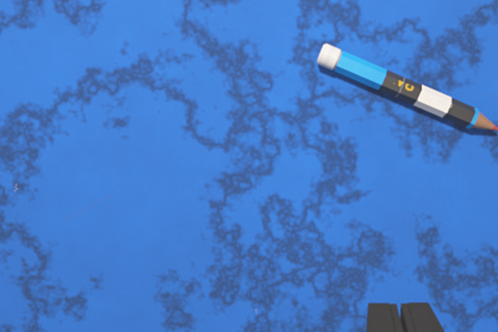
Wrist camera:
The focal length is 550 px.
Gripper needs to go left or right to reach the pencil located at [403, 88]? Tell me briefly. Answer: Should be right.
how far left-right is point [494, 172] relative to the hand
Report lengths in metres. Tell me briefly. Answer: From here, 0.06 m to the right.
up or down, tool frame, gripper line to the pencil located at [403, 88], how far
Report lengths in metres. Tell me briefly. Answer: Approximately 0.05 m up.
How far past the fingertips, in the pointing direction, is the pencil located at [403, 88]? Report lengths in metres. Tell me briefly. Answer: 0.12 m ahead.
